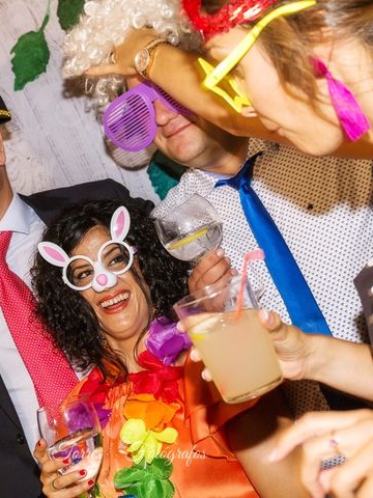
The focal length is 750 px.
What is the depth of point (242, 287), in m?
1.438
